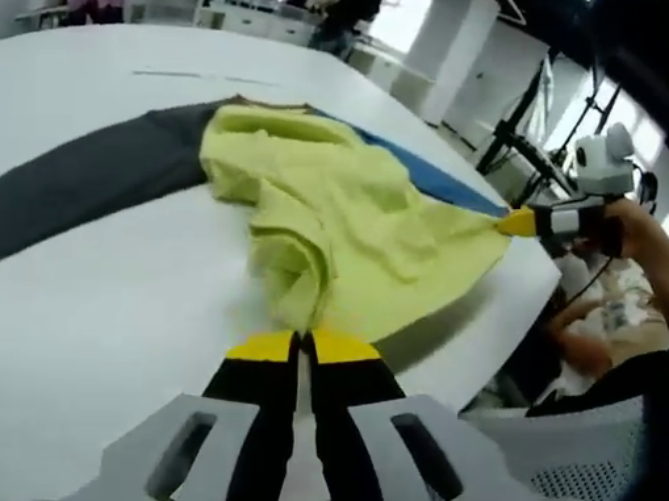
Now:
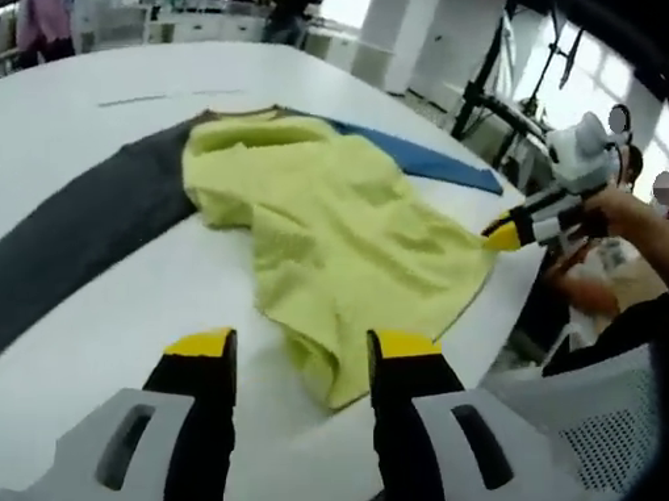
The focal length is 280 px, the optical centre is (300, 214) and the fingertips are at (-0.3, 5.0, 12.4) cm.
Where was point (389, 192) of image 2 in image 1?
[400, 203]
